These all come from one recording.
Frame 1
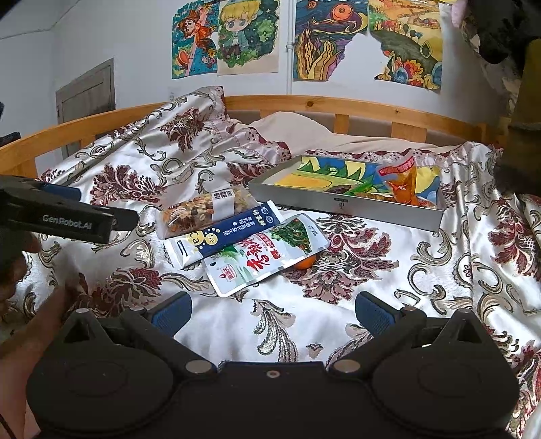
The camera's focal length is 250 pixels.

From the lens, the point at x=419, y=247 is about 31.6 centimetres away.
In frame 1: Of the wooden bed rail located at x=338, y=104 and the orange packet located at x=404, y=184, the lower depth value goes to the orange packet.
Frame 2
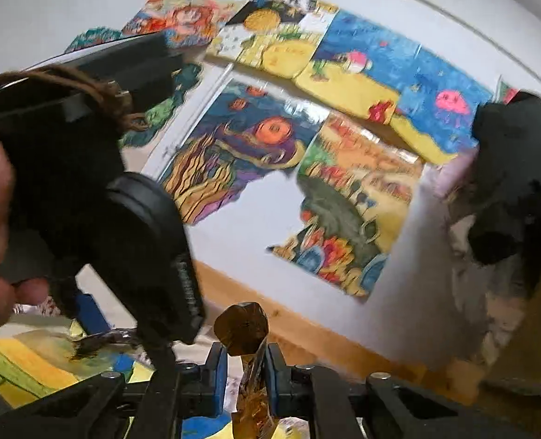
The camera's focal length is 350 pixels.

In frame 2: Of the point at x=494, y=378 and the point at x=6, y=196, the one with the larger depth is the point at x=494, y=378.
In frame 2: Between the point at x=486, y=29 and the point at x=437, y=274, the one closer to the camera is the point at x=437, y=274.
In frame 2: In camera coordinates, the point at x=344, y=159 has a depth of 77.4 centimetres.
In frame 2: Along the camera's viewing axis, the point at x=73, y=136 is 10.2 centimetres out.
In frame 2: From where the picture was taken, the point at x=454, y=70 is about 85.8 centimetres away.
